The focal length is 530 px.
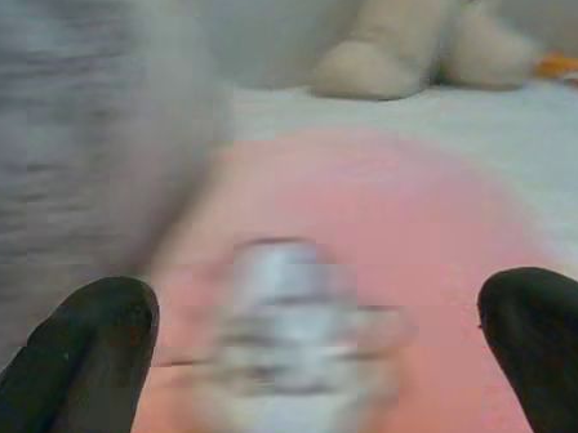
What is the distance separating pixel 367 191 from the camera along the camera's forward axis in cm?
28.9

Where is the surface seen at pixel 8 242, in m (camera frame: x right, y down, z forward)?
(-0.110, 0.010, 0.204)

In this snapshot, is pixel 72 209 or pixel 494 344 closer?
pixel 494 344

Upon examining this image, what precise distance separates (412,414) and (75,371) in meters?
0.129

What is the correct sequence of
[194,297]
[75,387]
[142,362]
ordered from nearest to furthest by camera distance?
[75,387] < [142,362] < [194,297]

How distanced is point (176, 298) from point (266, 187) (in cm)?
10.2

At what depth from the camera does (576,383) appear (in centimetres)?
7.5

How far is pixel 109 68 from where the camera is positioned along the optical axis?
1.070 ft

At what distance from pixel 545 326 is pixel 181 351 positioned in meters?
0.126

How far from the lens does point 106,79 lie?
0.320 metres

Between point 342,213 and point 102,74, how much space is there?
0.553 feet

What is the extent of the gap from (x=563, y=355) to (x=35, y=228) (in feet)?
0.681

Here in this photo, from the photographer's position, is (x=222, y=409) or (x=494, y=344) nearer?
(x=494, y=344)

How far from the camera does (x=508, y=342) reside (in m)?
0.094

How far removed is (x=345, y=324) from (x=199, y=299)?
5.5 cm

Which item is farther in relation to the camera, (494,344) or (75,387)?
(494,344)

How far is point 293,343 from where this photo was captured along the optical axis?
182 mm

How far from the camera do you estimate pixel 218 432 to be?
15.7 cm

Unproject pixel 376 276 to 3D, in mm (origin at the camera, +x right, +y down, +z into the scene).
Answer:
(36, 25, 219)

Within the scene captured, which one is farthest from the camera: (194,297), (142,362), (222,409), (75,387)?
(194,297)

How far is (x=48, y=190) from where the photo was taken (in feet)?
0.771

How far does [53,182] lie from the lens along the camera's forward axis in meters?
0.240

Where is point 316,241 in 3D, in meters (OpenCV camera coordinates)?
(0.012, 0.011, 0.234)
